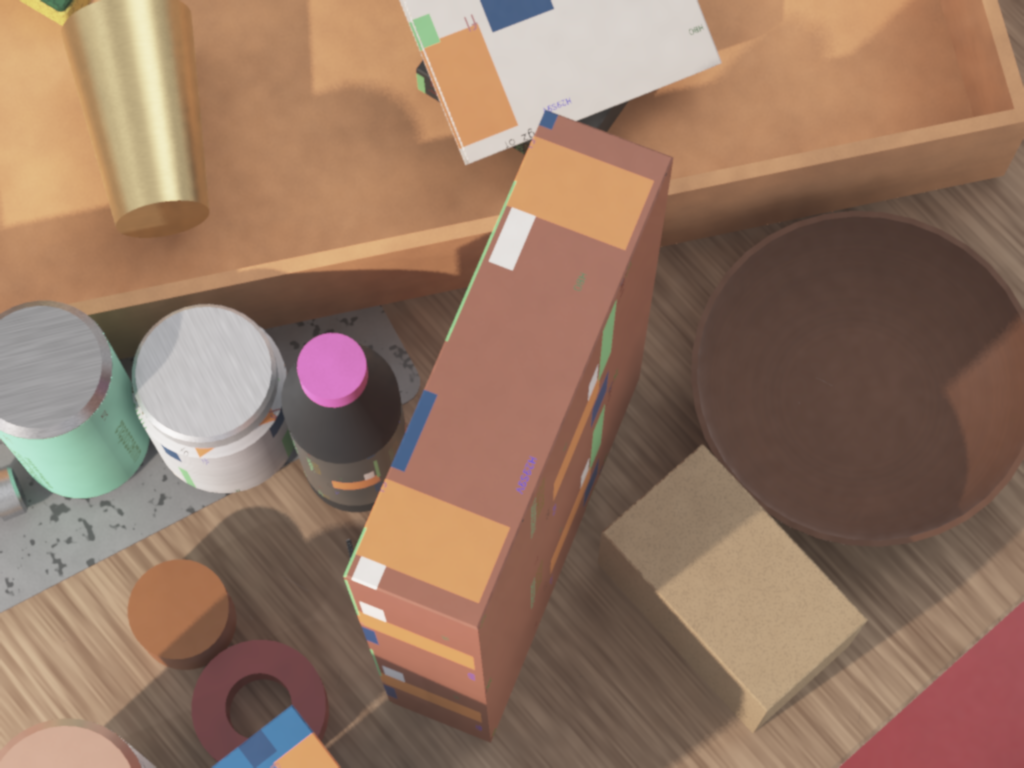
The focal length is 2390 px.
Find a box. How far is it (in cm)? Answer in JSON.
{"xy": [728, 588], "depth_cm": 110.6}
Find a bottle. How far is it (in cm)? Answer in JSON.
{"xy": [343, 419], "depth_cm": 106.1}
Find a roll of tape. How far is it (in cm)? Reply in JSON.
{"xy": [247, 670], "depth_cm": 115.0}
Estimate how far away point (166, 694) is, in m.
1.166
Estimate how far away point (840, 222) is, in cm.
118.8
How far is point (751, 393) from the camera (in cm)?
119.8
